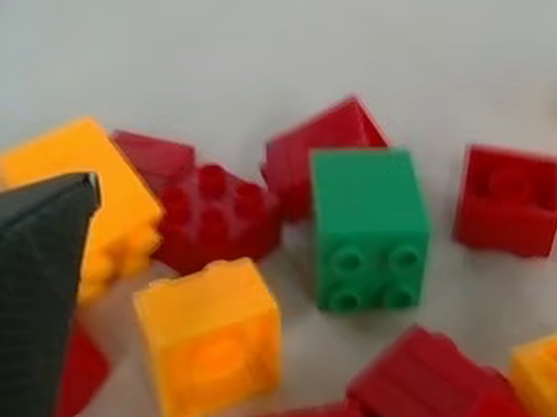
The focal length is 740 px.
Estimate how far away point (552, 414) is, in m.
0.167
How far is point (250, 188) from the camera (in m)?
0.236
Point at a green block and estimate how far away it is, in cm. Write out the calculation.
Pixel: (366, 228)
Endpoints: (369, 150), (374, 310)
Apparent size = sqrt((374 - 369)**2 + (310 - 150)**2) = 160 px
Real size ~ 4.8 cm
Depth = focal length * real size / apparent size = 740 * 4.8 / 160 = 22.2 cm
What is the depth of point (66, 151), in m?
0.216
